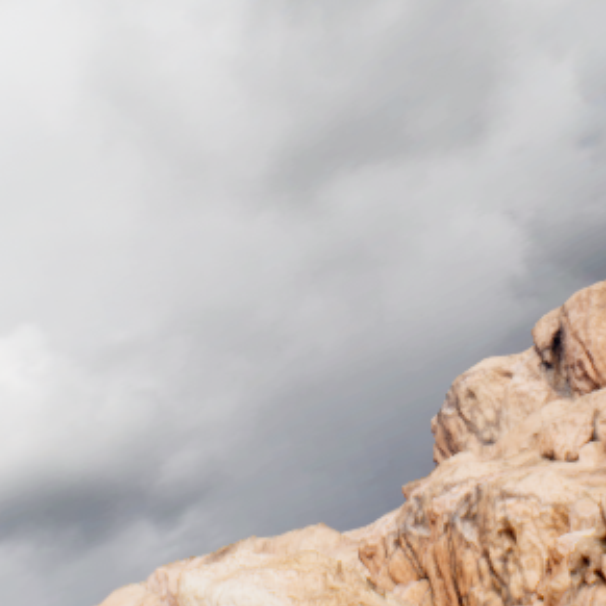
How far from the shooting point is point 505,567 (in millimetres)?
70586

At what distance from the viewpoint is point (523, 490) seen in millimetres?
72379

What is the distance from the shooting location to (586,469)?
256 feet

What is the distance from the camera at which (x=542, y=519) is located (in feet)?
228

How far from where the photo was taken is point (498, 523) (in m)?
72.3

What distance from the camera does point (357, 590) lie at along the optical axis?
6360cm

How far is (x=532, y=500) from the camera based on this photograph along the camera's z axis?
234 ft

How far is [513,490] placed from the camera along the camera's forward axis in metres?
73.1
